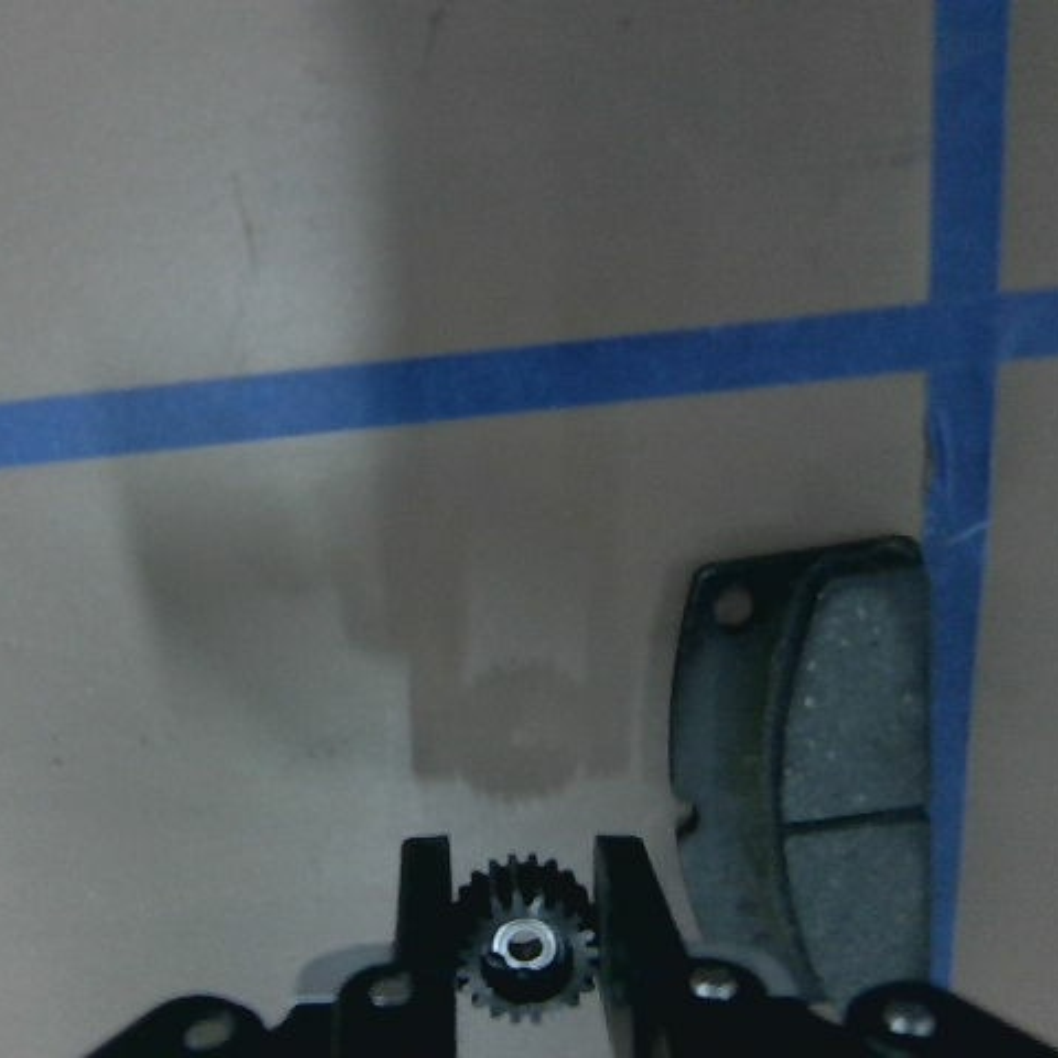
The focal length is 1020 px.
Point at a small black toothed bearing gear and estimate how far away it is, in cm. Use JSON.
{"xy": [521, 909], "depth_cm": 14.9}
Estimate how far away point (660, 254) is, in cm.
14.5
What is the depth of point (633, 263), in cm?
14.6
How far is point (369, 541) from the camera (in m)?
0.159
